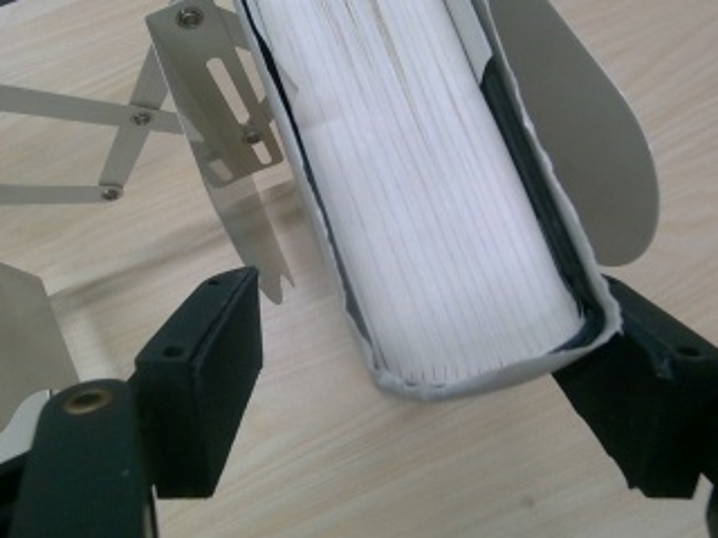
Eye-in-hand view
1. Could you check if the point at (x=539, y=81) is closer to the camera than 3 inches?
[A] Yes
[B] No
B
2. If I'm looking through this camera, how far away is the point at (x=665, y=512)?
[A] 10.1 inches
[B] 17.7 inches
[C] 31.0 inches
A
3. Where along the depth axis is the point at (x=5, y=70), counting from the camera?
[A] 6.7 inches
[B] 13.2 inches
[C] 9.4 inches
B
4. What is the distance between the camera and the point at (x=21, y=48)?
[A] 13.3 inches
[B] 7.5 inches
A
5. How far away does the point at (x=651, y=77) sit from the point where this was shot?
[A] 19.3 inches
[B] 12.5 inches
B
6. From the point at (x=308, y=274), how far is the point at (x=5, y=70)?
[A] 7.3 inches
[B] 10.3 inches
B
